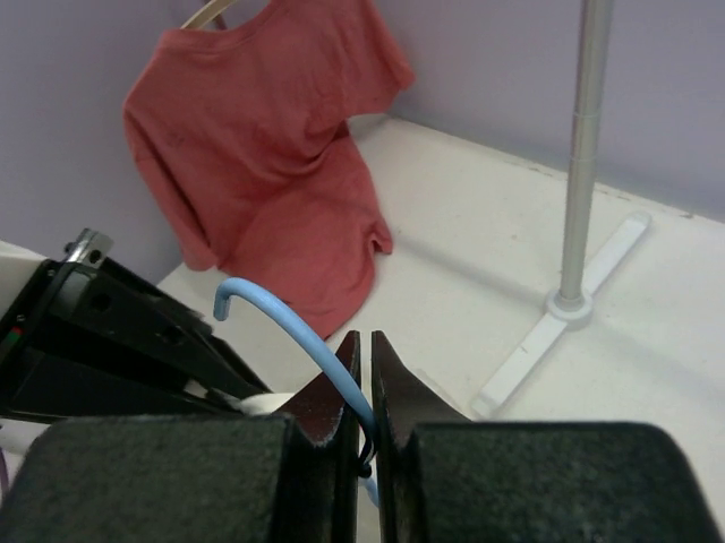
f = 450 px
### Give the depth of pixel (605, 309) relative to the camera. Report lengths in centimetres. Format: JSON
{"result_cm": 57.5}

### between pixel (331, 206) and pixel (597, 282) which is further from camera
Format: JSON
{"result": "pixel (331, 206)"}

### Depth of pixel (544, 36) from the viewer (centimetres)? Format: JSON
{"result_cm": 62.2}

